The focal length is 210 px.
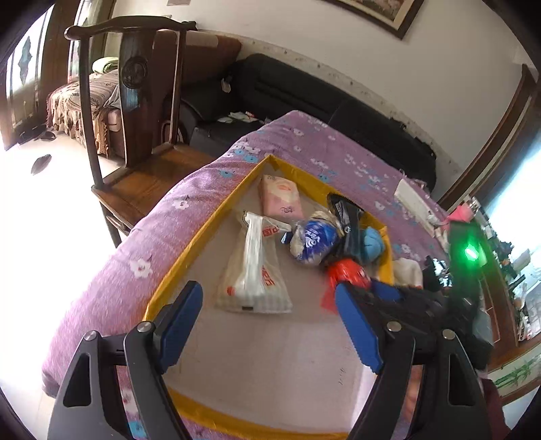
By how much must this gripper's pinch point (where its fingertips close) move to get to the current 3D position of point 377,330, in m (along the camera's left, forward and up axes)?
(-0.044, -0.062, -0.007)

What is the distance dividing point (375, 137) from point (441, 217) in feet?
3.169

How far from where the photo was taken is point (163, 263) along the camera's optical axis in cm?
17.9

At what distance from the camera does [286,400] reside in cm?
14.1

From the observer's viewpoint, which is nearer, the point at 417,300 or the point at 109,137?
the point at 417,300

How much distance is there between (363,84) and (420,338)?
6.053 ft

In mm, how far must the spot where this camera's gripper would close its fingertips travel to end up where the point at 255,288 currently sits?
55

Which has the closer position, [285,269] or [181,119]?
[285,269]

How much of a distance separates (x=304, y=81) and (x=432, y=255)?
1.442m

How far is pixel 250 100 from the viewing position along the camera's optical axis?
1.339 metres

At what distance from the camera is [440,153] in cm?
134.6

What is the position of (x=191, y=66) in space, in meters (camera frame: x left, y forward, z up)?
(0.486, 0.948, 1.008)

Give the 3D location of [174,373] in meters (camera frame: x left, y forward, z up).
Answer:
(0.077, 0.126, -0.118)

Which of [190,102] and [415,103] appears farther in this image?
[415,103]

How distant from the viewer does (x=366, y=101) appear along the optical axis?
1345mm

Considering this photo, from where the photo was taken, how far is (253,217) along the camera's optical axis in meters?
0.213

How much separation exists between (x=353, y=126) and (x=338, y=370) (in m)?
1.561

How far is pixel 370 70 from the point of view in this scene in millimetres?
1169

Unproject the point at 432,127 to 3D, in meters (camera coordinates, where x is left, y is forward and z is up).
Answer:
(-1.437, 1.245, 0.882)

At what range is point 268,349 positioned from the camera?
0.171 metres

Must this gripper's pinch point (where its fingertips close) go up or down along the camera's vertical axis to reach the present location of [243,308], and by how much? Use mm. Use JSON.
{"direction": "down", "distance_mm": 41}

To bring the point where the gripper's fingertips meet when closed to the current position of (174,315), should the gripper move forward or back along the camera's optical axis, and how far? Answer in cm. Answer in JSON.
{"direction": "back", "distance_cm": 5.0}

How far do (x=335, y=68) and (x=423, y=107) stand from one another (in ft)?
2.698

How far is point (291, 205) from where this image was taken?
0.894 ft

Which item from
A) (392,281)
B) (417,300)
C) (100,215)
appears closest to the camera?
(417,300)

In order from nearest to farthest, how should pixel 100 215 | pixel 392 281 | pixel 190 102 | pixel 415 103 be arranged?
pixel 392 281 < pixel 100 215 < pixel 190 102 < pixel 415 103

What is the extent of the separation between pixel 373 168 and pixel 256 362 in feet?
2.114
